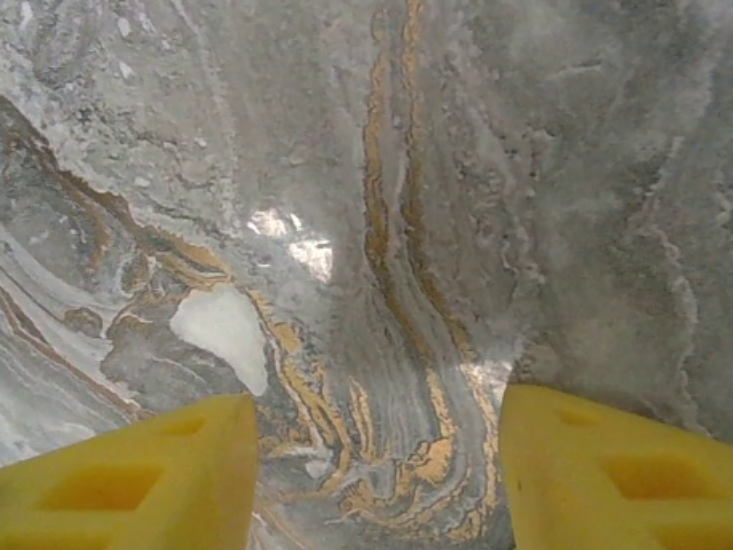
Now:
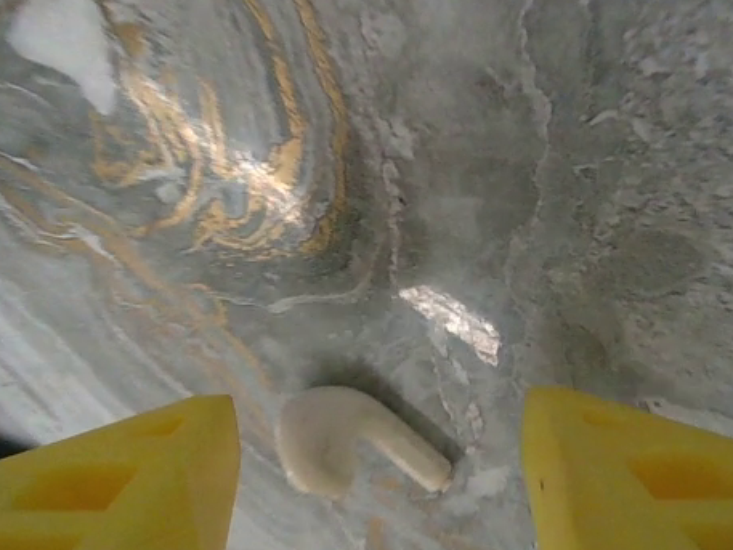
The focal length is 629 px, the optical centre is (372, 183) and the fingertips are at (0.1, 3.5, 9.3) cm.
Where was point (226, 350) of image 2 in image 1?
out of view
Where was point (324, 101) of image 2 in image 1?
[476, 411]
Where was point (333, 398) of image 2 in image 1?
out of view
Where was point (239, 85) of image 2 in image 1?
[390, 388]
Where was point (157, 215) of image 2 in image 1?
[305, 486]
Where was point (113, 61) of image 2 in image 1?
[267, 353]
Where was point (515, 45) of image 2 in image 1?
[675, 385]
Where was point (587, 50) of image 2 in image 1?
out of view
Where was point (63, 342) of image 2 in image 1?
out of view
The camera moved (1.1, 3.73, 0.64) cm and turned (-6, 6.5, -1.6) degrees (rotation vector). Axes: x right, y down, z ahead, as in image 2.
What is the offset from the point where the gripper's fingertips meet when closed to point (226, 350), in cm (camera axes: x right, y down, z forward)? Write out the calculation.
Match in image 1: out of view, so can't triangulate
Estimated depth ≈ 11.8 cm
Right of the camera = (x - centre x) * depth / focal length = (226 - 372) * 11.8 / 629 = -2.7 cm
Down from the camera = (y - centre y) * depth / focal length = (350 - 183) * 11.8 / 629 = 3.1 cm
Offset = (right, down, depth) - fingertips = (-2.7, 3.1, 11.8) - (0.1, 3.5, 9.3) = (-2.8, -0.4, 2.5) cm
Between the fingers? no
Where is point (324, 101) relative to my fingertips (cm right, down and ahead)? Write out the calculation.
Match in image 1: (476, 411)
Lens distortion: small
Without the rotation = (476, 411) rotated by (6, -6.5, 1.6) degrees = (396, 338)
Shift in y = 338 - 101 = 237 px
Pixels from centre = 338 - 183 = 155 px
Depth = (focal length * move down - pixels from centre * move ahead) / shift = (629 * 3.73 - 155 * 0.64) / 237 = (2346.17 - 99.2) / 237 = 2246.97 / 237 = 9.5 cm
Right of the camera = (x - centre x) * depth / focal length = (324 - 372) * 9.5 / 629 = -0.7 cm
Down from the camera = (y - centre y) * depth / focal length = (101 - 183) * 9.5 / 629 = -1.2 cm
Offset = (right, down, depth) - fingertips = (-0.7, -1.2, 9.5) - (0.1, 3.5, 9.3) = (-0.8, -4.7, 0.2) cm
Between the fingers? no
